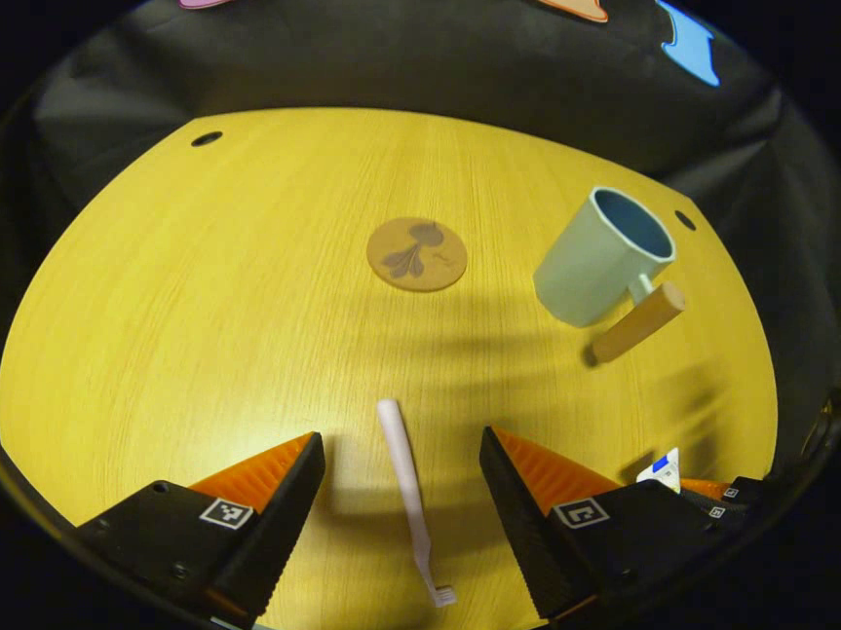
Across, is the round coaster seen at (415, 251) bigger than 2 inches? Return a boolean.
True
Nearer to camera: the cup seen at (614, 248), or the round coaster seen at (415, 251)?
The cup
Distance of the cup seen at (614, 248) relative to the round coaster seen at (415, 251)? Use inches.
About 6.4 inches
